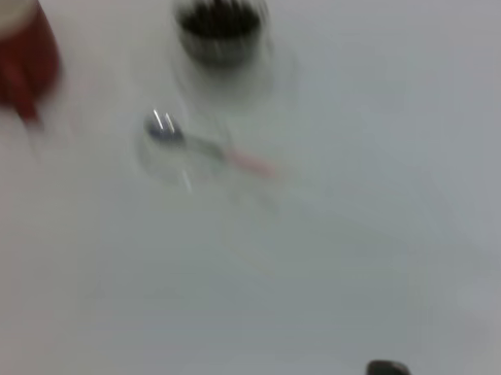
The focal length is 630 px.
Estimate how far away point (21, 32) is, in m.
0.529
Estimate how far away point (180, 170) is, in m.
0.573
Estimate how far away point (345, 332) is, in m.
0.505
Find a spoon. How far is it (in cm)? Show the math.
Position in the image: (162, 127)
Edge pixels: (146, 119), (257, 175)
Size in pixels = sqrt((257 - 146)^2 + (175 - 119)^2) = 124 px
Actual size ≈ 12.1 cm
Distance from the camera = focal length * actual size / size in pixels = 630 * 12.1 / 124 = 61.5 cm
